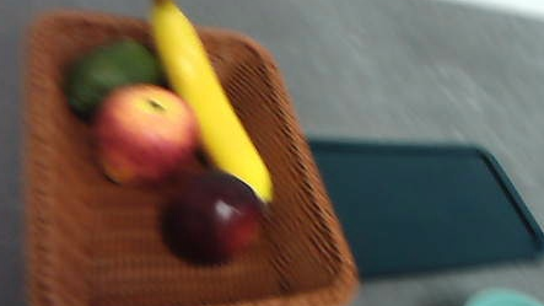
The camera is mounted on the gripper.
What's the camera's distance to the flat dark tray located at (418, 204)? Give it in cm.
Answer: 55.2 centimeters.
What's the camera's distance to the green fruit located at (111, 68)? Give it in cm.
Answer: 41.8 centimeters.
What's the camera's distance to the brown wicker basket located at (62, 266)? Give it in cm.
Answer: 31.8 centimeters.
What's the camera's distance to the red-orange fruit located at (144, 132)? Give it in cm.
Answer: 37.6 centimeters.
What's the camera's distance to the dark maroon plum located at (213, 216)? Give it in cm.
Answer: 36.3 centimeters.
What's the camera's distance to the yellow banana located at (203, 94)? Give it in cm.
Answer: 44.1 centimeters.
